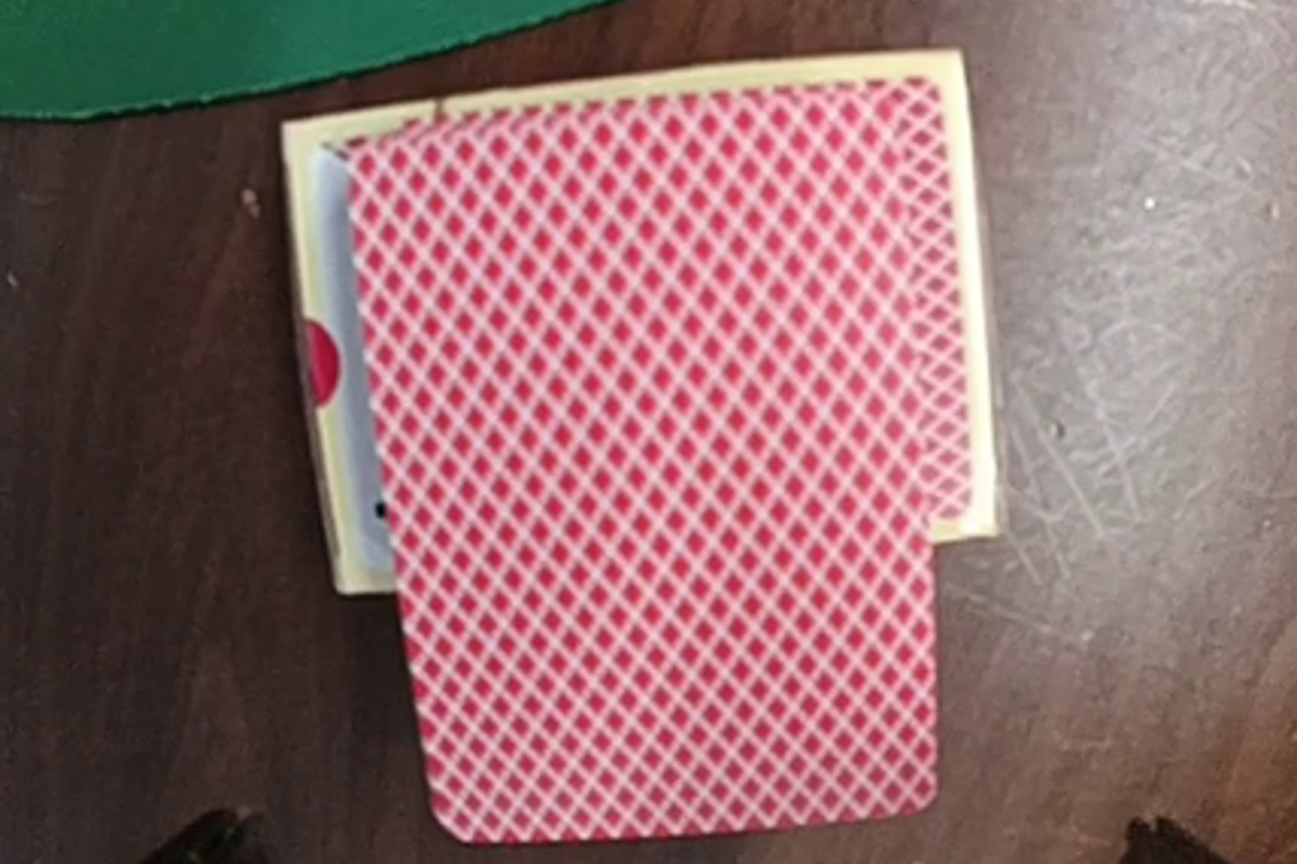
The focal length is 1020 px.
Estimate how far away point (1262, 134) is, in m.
0.143
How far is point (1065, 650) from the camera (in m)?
0.152
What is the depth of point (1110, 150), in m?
0.144
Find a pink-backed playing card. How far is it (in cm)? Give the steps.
Pixel: (646, 353)
Opposite edges: (385, 485), (917, 449)
Apparent size = sqrt((917 - 385)**2 + (485 - 449)**2) = 533 px
Actual size ~ 6.1 cm
Depth = focal length * actual size / apparent size = 1020 * 6.1 / 533 = 11.7 cm
